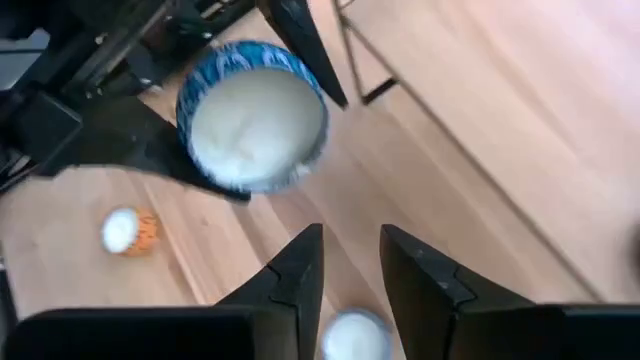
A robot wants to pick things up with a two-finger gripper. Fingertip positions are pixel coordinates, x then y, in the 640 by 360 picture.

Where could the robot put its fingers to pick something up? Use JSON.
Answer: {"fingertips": [[130, 264], [146, 200]]}

